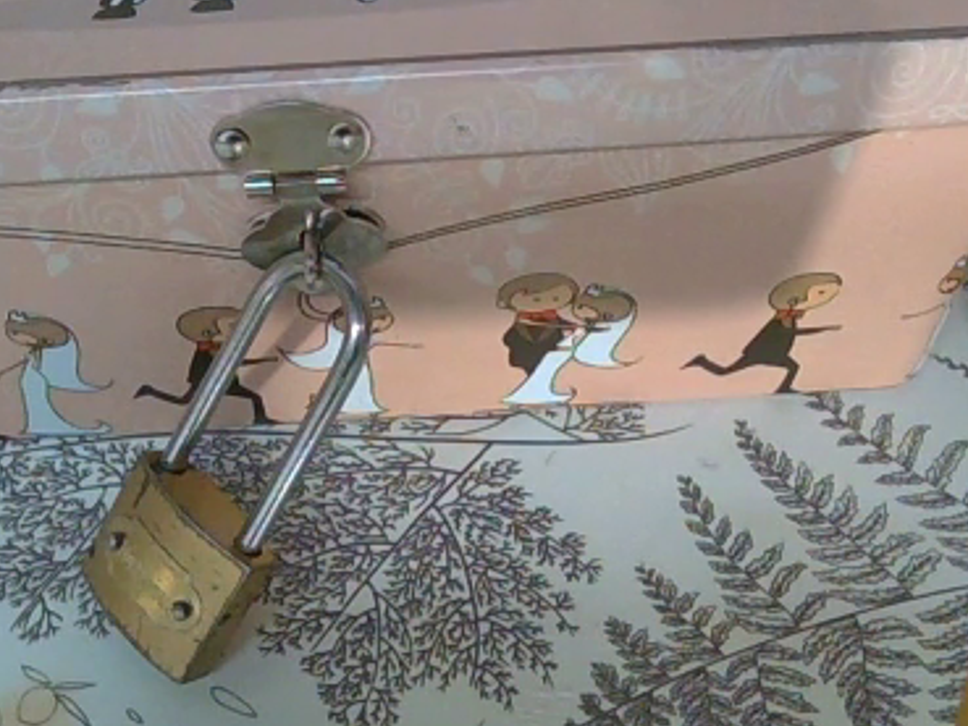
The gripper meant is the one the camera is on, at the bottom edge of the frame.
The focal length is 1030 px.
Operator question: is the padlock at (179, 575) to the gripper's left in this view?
Yes
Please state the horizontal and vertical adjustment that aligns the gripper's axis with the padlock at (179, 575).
Left: 42 mm, down: 35 mm
